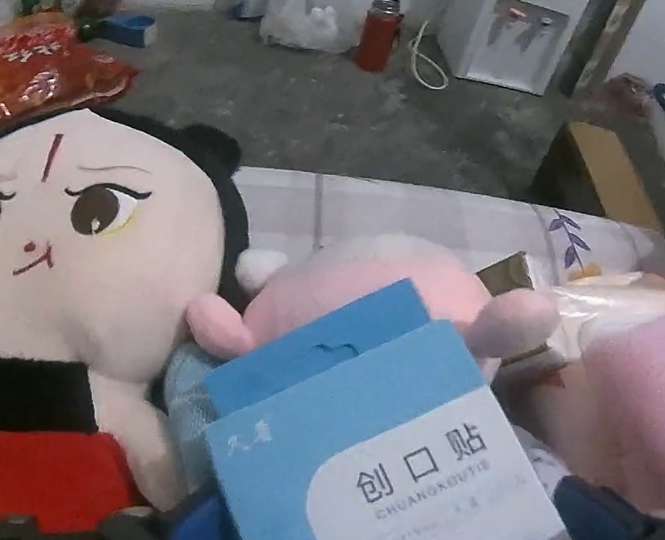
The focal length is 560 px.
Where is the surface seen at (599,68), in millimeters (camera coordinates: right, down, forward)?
(705, -580, 1340)

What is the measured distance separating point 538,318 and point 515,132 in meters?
1.175

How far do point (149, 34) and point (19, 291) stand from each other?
1.249 meters

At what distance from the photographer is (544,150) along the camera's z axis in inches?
47.17

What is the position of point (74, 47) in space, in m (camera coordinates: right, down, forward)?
(-0.551, -0.485, 1.030)

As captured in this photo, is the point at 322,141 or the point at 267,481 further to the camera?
the point at 322,141

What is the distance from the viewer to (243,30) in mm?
1324

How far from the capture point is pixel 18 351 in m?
0.157

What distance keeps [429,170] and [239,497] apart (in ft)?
3.326

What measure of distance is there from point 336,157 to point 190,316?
0.914 metres

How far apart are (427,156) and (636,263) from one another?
815 millimetres

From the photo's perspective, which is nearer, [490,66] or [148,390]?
[148,390]

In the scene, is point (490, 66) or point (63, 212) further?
point (490, 66)

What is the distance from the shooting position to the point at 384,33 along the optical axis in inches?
48.22

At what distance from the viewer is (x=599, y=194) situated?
2.918ft

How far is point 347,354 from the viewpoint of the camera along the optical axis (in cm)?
14.2

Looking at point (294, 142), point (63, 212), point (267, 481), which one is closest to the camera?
point (267, 481)

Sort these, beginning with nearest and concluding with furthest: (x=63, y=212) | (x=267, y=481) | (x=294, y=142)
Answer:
(x=267, y=481)
(x=63, y=212)
(x=294, y=142)

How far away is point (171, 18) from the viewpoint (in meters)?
1.321

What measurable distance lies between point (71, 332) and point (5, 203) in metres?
0.054

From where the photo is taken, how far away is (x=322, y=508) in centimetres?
11.5

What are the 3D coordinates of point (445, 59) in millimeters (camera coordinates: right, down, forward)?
(276, -554, 1361)

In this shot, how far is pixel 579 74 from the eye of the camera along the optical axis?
4.385 ft
